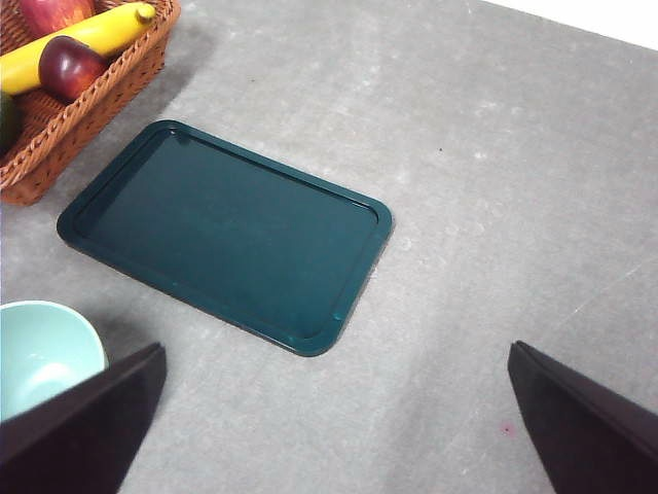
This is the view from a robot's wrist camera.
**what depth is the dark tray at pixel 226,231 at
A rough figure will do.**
42 centimeters, roughly.

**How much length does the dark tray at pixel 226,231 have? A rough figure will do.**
Probably 27 centimeters.

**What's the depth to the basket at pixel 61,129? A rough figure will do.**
Roughly 40 centimeters from the viewpoint.

